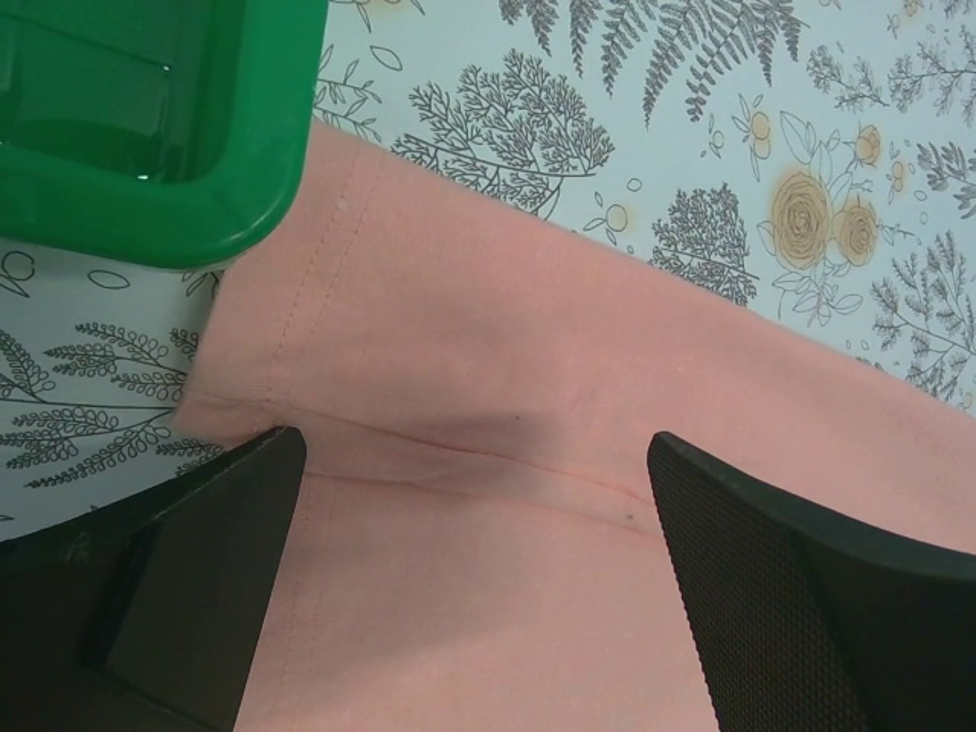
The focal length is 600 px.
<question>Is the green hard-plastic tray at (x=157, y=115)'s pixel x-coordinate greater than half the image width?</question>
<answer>no</answer>
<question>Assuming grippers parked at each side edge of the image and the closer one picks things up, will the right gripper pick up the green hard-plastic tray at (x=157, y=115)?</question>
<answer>no</answer>
